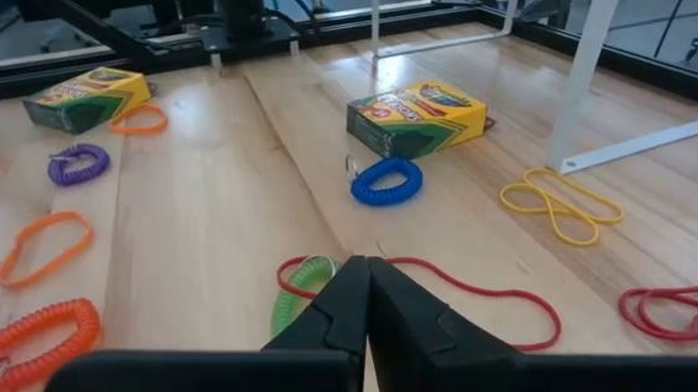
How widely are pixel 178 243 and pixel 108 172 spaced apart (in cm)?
12.6

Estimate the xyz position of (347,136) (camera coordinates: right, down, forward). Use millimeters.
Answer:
(-1, -53, 359)

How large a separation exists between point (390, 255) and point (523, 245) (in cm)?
8.1

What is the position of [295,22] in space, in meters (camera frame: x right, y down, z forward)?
(-0.077, -0.247, 0.565)

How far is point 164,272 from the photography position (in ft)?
0.76

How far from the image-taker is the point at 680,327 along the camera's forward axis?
0.643 feet

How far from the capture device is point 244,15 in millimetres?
522

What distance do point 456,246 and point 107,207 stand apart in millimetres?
248

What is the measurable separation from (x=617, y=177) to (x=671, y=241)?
7.0 cm

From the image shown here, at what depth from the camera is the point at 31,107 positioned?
0.39 m

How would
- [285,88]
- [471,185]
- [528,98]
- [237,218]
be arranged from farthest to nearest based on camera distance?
[285,88], [528,98], [471,185], [237,218]

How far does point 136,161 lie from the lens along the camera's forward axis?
336 mm

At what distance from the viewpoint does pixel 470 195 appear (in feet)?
0.93

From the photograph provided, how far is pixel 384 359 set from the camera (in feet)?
0.27

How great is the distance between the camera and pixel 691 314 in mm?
202

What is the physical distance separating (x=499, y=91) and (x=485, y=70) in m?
0.06

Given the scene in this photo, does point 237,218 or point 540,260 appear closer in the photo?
point 540,260

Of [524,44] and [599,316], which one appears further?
[524,44]

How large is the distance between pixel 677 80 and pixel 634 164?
171 millimetres

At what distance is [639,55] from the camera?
1.446 ft

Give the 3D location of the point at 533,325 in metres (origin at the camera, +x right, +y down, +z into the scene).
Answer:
(0.091, 0.064, 0.198)

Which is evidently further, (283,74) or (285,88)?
(283,74)

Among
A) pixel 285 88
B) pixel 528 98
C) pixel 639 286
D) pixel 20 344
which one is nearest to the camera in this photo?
pixel 20 344
